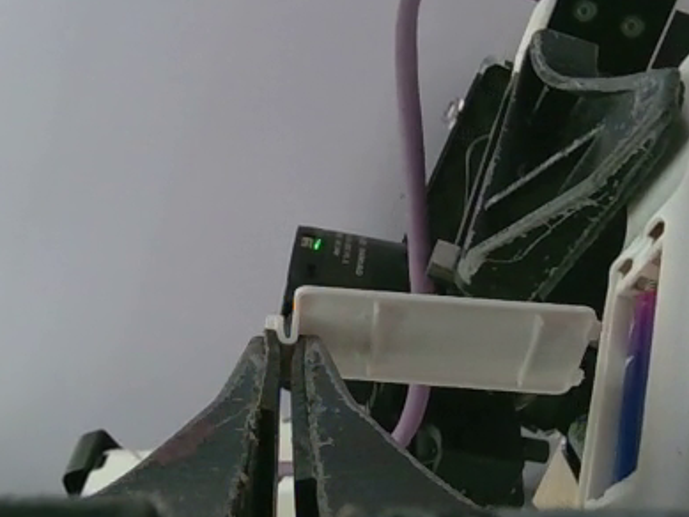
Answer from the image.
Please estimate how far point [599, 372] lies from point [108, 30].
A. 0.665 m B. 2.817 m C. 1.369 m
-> A
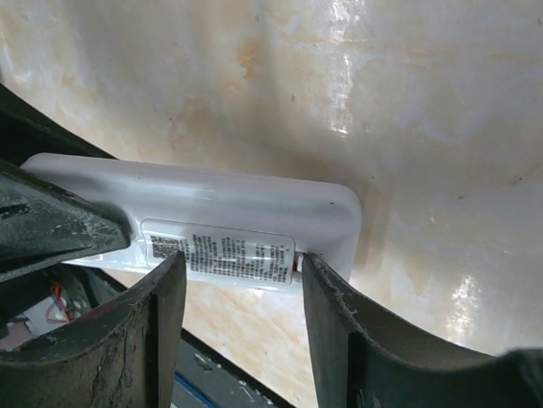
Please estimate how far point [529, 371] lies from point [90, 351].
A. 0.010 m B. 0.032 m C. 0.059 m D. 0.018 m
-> C
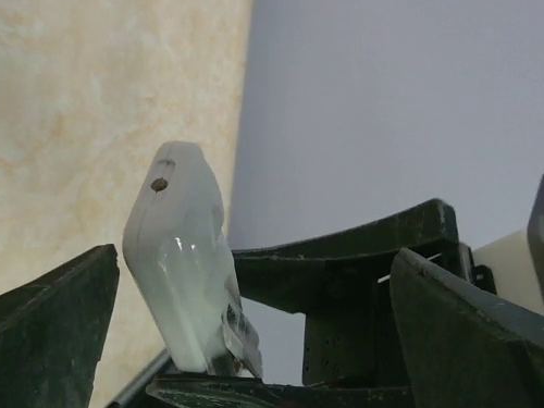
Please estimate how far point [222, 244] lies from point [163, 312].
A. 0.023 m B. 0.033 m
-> B
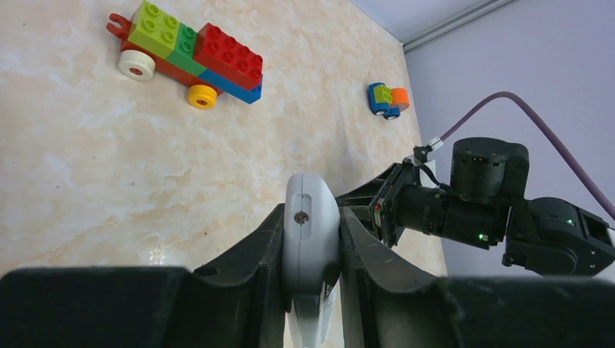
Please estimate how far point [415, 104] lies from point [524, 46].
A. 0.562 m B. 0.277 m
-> B
